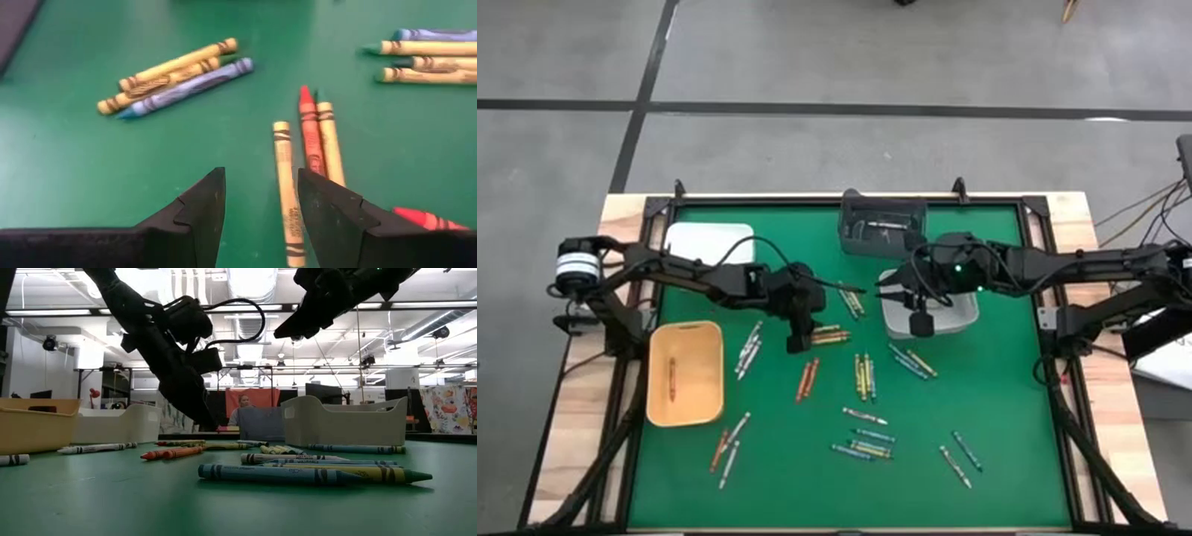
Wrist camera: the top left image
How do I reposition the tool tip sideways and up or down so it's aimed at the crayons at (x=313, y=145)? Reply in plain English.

The alignment correction needed for the crayons at (x=313, y=145) in the tool frame is 1.2 inches right and 0.1 inches up.

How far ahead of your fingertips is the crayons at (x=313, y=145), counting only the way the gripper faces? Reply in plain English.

Only counting the approach direction, the crayons at (x=313, y=145) are forward of the fingertip plane by 1.2 inches.

